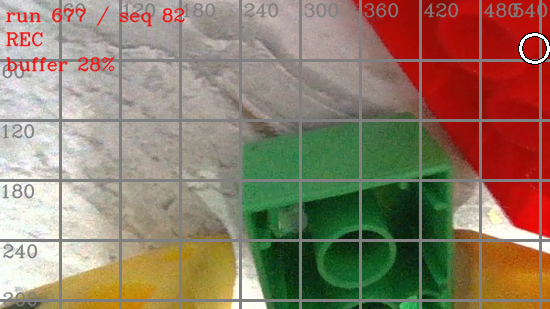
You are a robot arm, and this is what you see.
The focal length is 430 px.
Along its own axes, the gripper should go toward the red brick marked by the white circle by 2.5 cm to the right and 5.3 cm up.
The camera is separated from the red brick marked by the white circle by 5.6 cm.
